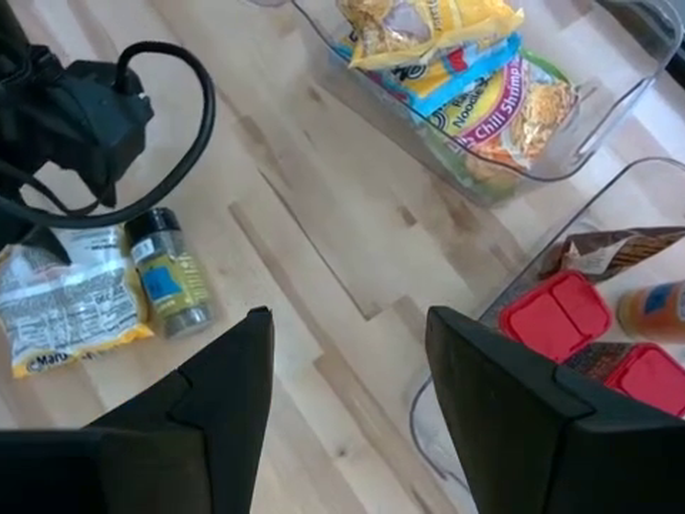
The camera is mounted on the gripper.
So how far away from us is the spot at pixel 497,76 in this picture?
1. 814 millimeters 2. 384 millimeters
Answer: 2
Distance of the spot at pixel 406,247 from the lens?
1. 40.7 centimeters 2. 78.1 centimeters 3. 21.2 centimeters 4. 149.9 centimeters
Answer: 1
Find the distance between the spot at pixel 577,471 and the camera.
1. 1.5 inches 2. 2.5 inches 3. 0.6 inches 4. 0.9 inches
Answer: 2
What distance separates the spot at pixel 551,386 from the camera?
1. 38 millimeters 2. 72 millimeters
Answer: 2
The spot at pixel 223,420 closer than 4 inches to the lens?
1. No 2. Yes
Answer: 2
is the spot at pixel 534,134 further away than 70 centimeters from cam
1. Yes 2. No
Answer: 2
